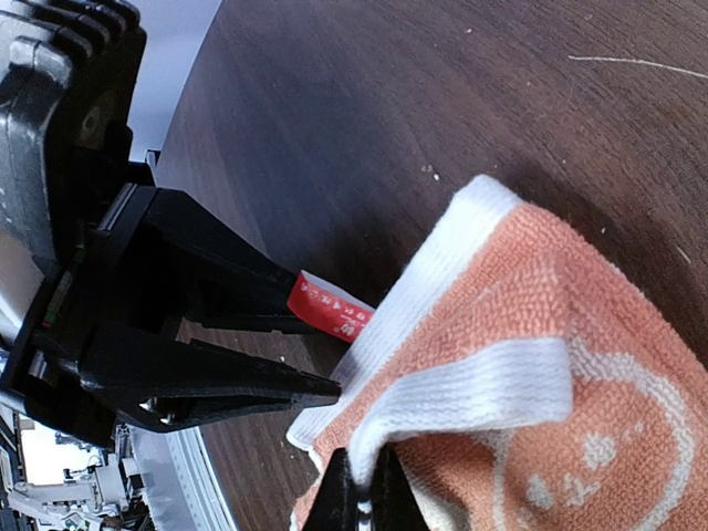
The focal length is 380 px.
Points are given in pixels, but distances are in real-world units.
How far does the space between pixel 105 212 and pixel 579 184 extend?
0.15m

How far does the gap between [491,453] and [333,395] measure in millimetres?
57

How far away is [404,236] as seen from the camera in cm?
12.3

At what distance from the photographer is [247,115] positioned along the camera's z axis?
21.7cm

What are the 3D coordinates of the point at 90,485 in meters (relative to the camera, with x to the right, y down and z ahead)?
(-0.699, 0.575, 0.678)

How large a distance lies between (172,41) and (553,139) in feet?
1.37

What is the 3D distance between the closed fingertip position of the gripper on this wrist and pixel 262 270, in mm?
68

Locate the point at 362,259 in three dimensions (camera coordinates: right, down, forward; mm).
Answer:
(1, -1, 138)

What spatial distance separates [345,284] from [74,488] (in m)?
1.07

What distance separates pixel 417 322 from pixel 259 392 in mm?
50

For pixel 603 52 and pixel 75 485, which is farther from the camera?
pixel 75 485

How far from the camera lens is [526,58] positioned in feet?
0.29

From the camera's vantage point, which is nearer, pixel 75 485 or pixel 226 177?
pixel 226 177

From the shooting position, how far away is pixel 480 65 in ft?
0.33

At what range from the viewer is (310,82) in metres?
0.17

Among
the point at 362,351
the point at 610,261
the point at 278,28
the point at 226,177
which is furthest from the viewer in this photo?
the point at 226,177

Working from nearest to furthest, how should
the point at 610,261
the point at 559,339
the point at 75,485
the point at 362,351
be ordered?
1. the point at 559,339
2. the point at 610,261
3. the point at 362,351
4. the point at 75,485

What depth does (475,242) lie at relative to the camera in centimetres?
8.5

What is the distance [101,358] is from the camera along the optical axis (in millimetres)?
81

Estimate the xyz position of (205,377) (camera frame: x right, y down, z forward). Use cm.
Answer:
(-4.2, 3.1, 9.4)

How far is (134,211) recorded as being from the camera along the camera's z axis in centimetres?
11.0

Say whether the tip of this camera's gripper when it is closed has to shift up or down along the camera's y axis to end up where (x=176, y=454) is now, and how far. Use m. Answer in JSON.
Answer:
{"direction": "down", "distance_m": 0.149}

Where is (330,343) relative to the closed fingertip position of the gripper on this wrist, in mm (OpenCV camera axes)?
(-13, -22, 57)

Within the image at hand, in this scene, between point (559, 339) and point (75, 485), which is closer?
point (559, 339)

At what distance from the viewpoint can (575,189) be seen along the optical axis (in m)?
0.08

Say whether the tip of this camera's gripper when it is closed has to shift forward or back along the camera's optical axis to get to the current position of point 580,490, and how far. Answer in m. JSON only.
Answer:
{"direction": "back", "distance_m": 0.038}

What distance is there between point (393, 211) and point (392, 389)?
0.07m
